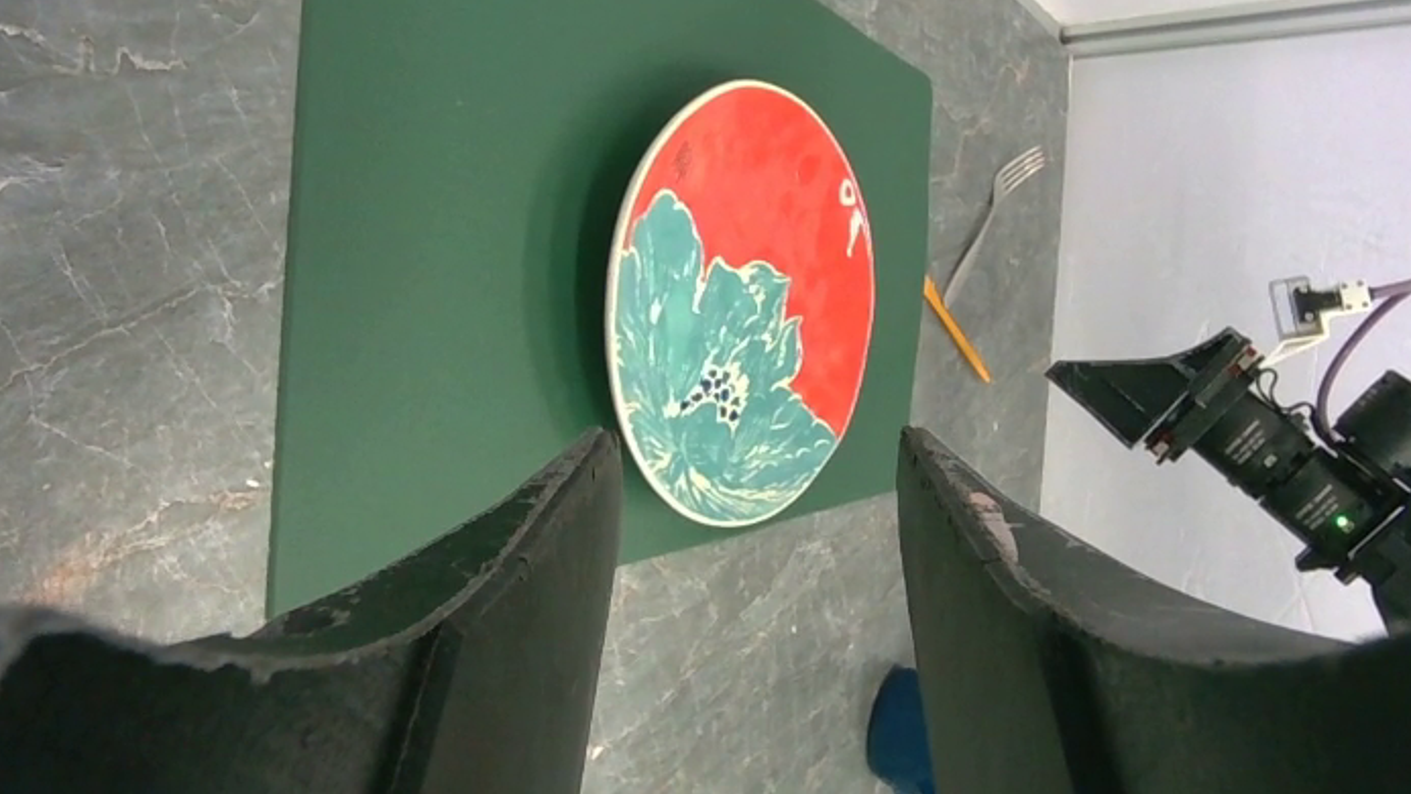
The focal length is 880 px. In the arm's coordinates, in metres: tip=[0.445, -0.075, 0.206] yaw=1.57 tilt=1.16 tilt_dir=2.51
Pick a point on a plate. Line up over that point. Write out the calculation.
Plate: at (738, 320)
Spot straight below the gripper: (243, 378)
Gap right in the image ≈ 0.232 m
Gap up in the image ≈ 0.009 m
Image right, in the arm's axes = (cos(yaw), sin(yaw)) = (cos(1.57), sin(1.57)) = (0.001, 1.000)
Image up, in the arm's axes = (-sin(yaw), cos(yaw)) = (-1.000, 0.001)
Move = gap right * image right + gap up * image up = 0.232 * (0.001, 1.000) + 0.009 * (-1.000, 0.001) = (-0.009, 0.232) m
Target = tip + move = (0.445, -0.075) + (-0.009, 0.232) = (0.436, 0.157) m
Distance to move = sqrt((-0.009)^2 + 0.232^2) = 0.232 m
Already lined up (within 0.02 m)? 0.232 >= 0.02, so no
